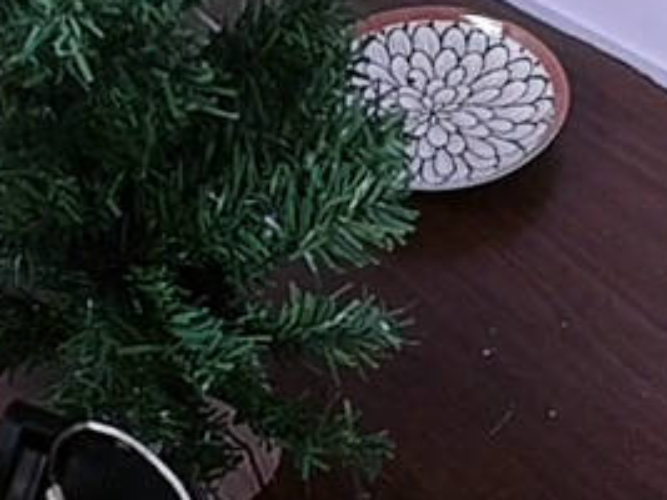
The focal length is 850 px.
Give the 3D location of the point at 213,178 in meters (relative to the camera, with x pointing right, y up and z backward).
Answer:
(-0.046, 0.027, -0.321)

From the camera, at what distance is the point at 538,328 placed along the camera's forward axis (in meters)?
0.52

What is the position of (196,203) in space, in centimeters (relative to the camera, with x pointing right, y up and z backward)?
(-5.3, 1.8, -32.4)

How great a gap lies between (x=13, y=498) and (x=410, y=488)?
0.32 metres

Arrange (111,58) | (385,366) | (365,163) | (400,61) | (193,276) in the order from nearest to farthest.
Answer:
(111,58) → (365,163) → (193,276) → (385,366) → (400,61)

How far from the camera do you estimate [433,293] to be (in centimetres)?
54.7

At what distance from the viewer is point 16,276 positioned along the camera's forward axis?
0.28 metres

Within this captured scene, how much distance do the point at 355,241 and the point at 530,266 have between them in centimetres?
27.2

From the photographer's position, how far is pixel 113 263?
0.32 m

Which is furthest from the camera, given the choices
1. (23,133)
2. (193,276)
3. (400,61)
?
(400,61)

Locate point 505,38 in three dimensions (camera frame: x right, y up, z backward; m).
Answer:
(0.141, 0.168, -0.662)

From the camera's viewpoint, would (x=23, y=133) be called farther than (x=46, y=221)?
No

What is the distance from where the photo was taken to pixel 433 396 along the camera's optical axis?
1.638 feet

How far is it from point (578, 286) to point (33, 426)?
1.384ft

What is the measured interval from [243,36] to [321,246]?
0.271 feet

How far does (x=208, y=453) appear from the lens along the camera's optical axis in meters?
0.30

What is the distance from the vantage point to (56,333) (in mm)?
314

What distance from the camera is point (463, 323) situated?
53.0cm

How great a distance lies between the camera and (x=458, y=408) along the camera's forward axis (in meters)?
0.49

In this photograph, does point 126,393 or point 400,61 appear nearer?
point 126,393

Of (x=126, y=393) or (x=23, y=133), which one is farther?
(x=126, y=393)

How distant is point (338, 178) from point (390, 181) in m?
0.02

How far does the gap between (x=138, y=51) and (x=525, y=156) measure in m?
0.40
